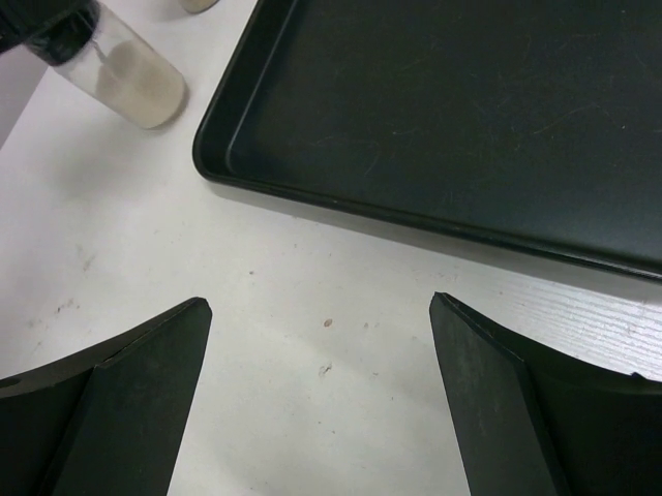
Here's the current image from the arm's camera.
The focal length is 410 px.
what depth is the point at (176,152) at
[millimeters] 360mm from the camera.
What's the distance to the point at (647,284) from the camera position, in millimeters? I'd estimate 185mm.
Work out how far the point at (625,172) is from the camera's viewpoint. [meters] Its depth is about 0.202m.
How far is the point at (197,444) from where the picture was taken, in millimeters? Approximately 262mm.
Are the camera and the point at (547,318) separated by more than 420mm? no
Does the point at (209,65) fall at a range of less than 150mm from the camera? no
